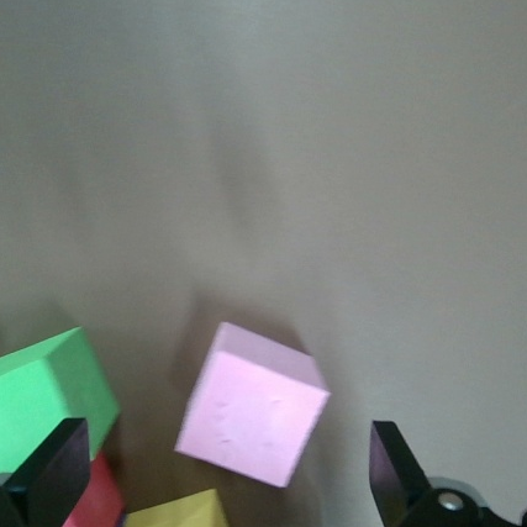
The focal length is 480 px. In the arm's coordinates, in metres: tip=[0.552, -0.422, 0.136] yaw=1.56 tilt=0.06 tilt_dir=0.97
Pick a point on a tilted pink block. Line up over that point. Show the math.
Tilted pink block: at (253, 402)
Spot straight below the gripper: (230, 368)
Offset right in the picture ≈ 0.011 m
Offset up in the picture ≈ -0.019 m
Picture right, in the arm's axes = (cos(yaw), sin(yaw)) = (cos(1.56), sin(1.56)) = (0.011, 1.000)
Picture up, in the arm's axes = (-sin(yaw), cos(yaw)) = (-1.000, 0.011)
Move = offset right · picture right + offset up · picture up = 0.011 · (0.011, 1.000) + (-0.019) · (-1.000, 0.011) = (0.019, 0.011) m
Goal = tip + move = (0.552, -0.422) + (0.019, 0.011) = (0.571, -0.411) m
Length of the move = √(0.019² + 0.011²) = 0.022 m
Lined up to begin with (within 0.02 m)? 0.022 ≥ 0.02, so no
